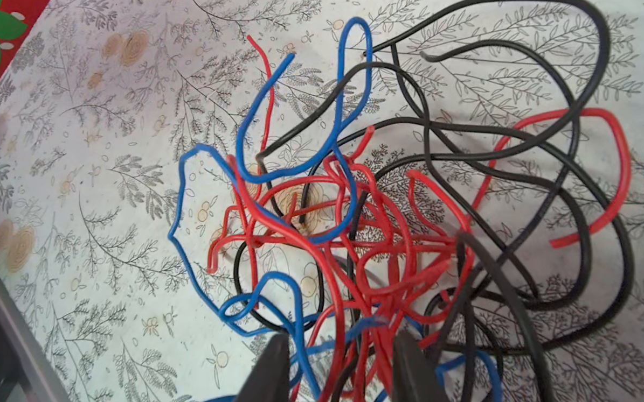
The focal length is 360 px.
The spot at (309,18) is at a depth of 26.1 cm.
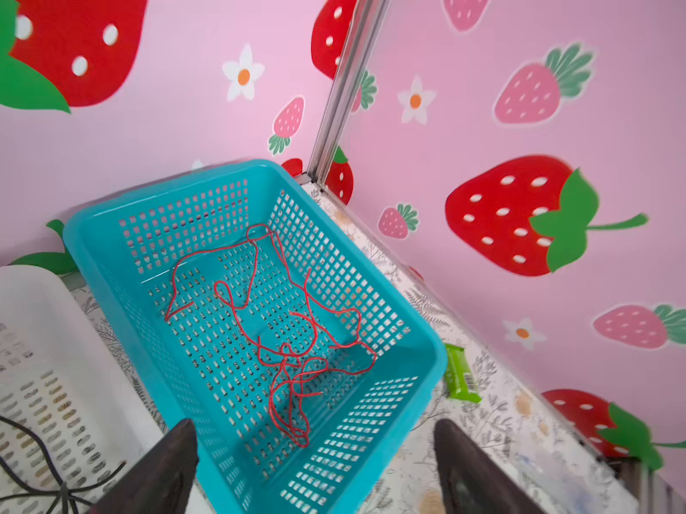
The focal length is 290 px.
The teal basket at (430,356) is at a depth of 32.7 cm.
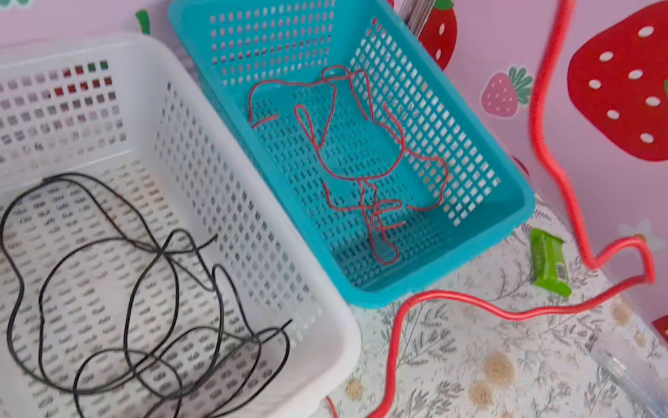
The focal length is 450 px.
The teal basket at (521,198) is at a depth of 46.2 cm.
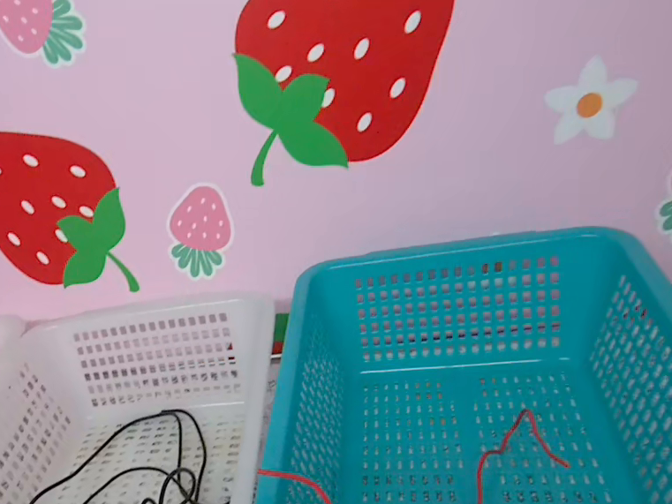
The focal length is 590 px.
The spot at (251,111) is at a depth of 55.4 cm.
